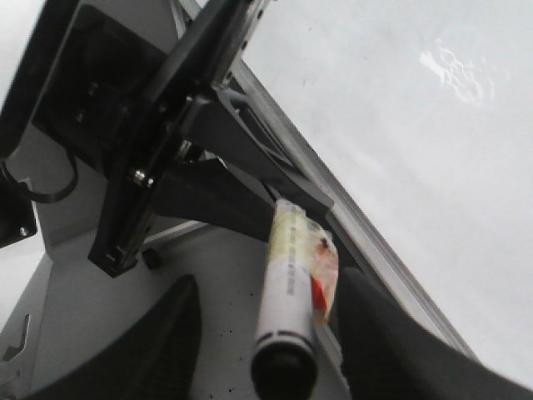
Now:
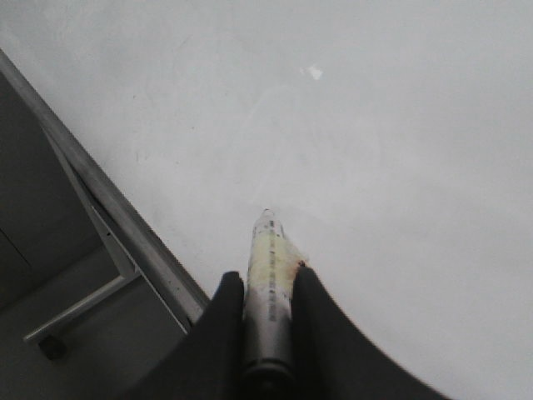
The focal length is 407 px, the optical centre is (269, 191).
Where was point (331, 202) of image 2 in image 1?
[495, 127]
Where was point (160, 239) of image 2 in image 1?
[314, 152]
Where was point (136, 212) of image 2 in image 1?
[294, 128]
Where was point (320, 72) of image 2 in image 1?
[507, 14]
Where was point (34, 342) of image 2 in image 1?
[138, 251]
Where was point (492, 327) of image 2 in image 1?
out of view
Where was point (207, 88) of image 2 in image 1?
[387, 24]
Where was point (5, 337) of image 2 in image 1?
hidden
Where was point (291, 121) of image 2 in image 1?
[469, 55]
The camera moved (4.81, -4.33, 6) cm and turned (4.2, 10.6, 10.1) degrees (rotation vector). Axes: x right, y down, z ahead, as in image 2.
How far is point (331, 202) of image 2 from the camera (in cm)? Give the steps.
Match in image 1: (495, 127)
Lens distortion: small
With the camera's turn undone = (495, 127) rotated by (-4.2, -10.6, -10.1) degrees = (393, 132)
Parallax in y = 132 − 202 = -70 px
Pixels from centre = 132 − 191 = -59 px
Depth = (focal length × move down − pixels from centre × move ahead) / parallax = (407 × (-4.33) − (-59) × 6) / (-70) = (-1762.31 − (-354)) / (-70) = -1408.31 / (-70) = 20.1 cm
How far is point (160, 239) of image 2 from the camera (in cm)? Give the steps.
Match in image 1: (314, 152)
Lens distortion: small
With the camera's turn undone = (314, 152) rotated by (-4.2, -10.6, -10.1) degrees = (234, 181)
Parallax in x = 234 − 160 = 74 px
Pixels from centre = 234 − 269 = -35 px
Depth = (focal length × move right − pixels from centre × move ahead) / parallax = (407 × 4.81 − (-35) × 6) / 74 = (1957.67 − (-210)) / 74 = 2167.67 / 74 = 29.3 cm
